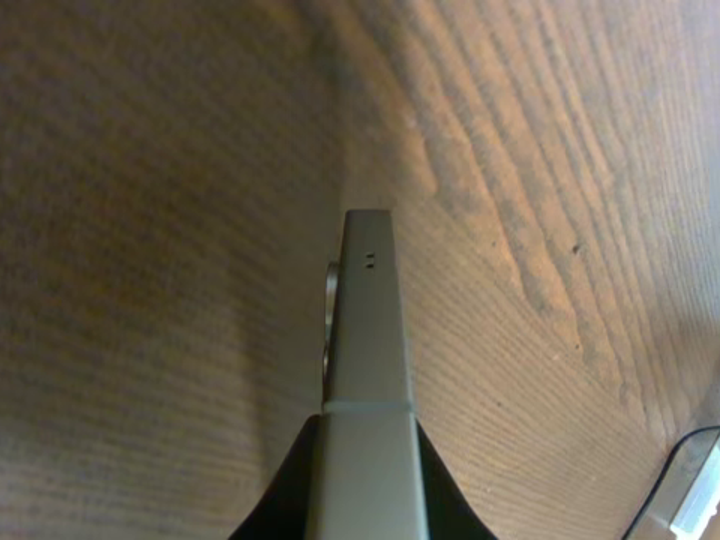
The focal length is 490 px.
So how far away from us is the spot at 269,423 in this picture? 14.3 cm
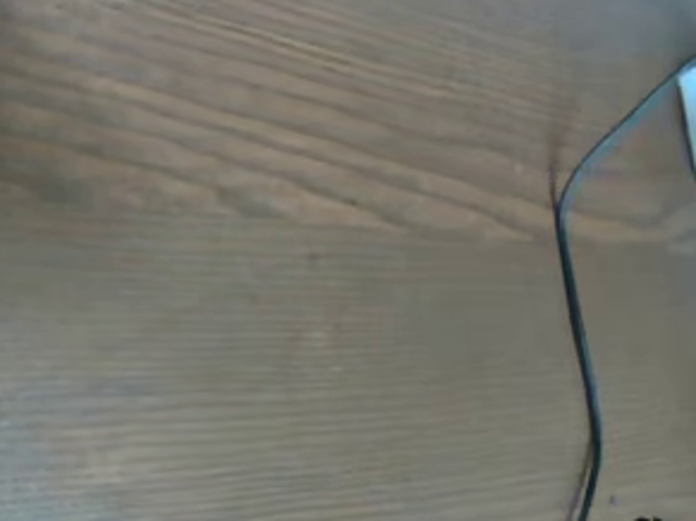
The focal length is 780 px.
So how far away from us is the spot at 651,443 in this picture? 50.8 cm
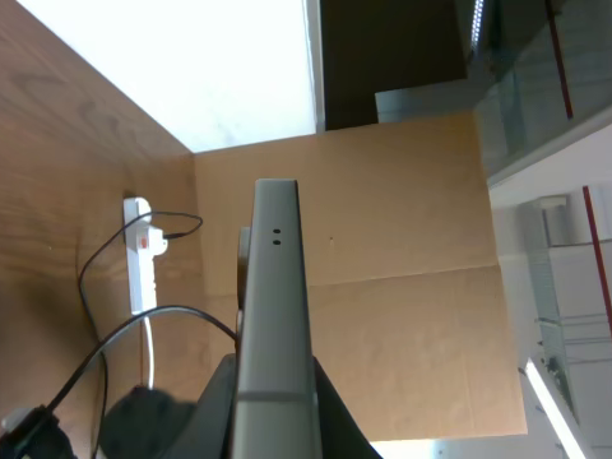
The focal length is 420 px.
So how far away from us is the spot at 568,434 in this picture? 317.0 cm
